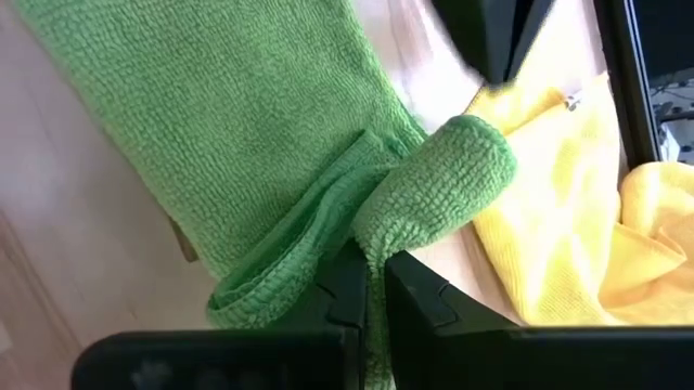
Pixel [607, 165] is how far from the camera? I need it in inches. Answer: I'd estimate 8.6 inches.
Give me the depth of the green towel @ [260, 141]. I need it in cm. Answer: That's 11.8 centimetres.
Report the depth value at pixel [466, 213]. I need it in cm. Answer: The camera is 9.8 centimetres from pixel [466, 213].
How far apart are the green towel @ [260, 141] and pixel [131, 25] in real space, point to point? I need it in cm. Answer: Somewhere around 4.8 centimetres.
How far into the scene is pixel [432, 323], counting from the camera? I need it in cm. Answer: I'd say 6.1 centimetres.
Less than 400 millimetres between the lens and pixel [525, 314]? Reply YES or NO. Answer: YES
